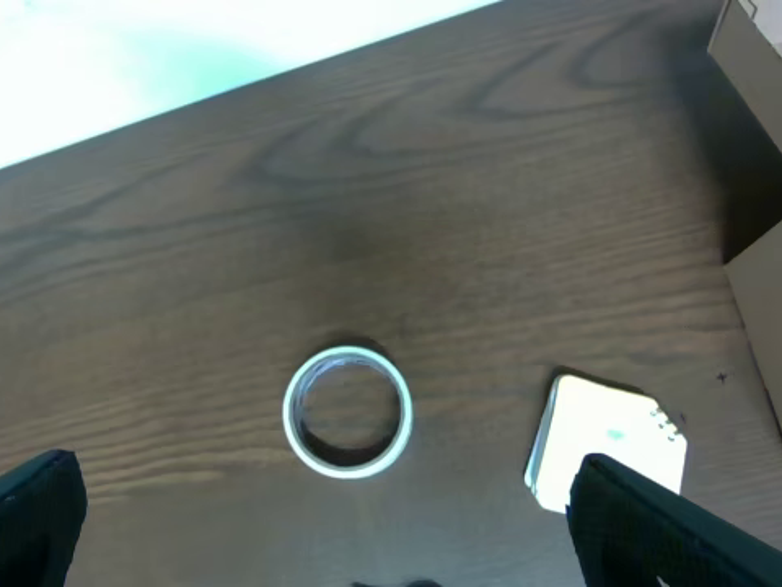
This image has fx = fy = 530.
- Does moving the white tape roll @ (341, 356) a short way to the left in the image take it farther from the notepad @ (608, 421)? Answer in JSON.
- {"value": "yes"}
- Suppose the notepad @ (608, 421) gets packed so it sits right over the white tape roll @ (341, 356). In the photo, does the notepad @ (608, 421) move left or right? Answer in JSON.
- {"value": "left"}
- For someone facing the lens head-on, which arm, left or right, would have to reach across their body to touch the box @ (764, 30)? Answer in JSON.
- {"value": "right"}
